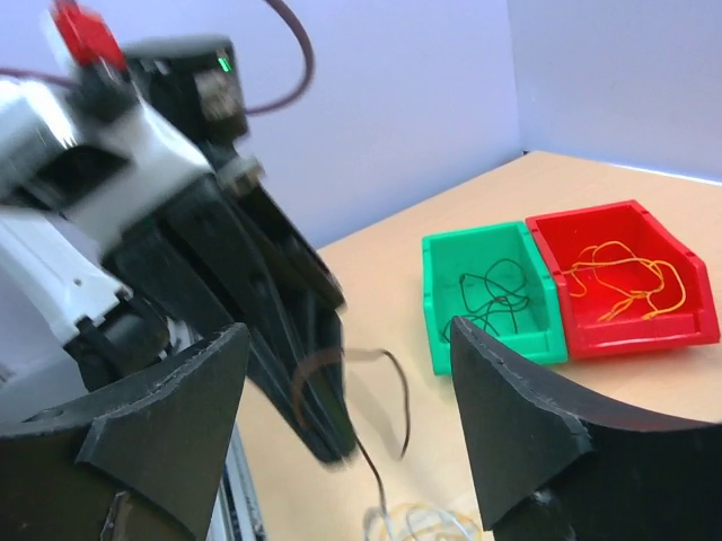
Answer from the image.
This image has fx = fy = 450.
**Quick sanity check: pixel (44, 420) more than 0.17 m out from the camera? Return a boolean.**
false

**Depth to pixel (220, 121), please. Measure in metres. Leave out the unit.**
0.24

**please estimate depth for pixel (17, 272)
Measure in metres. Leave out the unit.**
0.40

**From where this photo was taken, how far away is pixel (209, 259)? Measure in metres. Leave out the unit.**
0.18

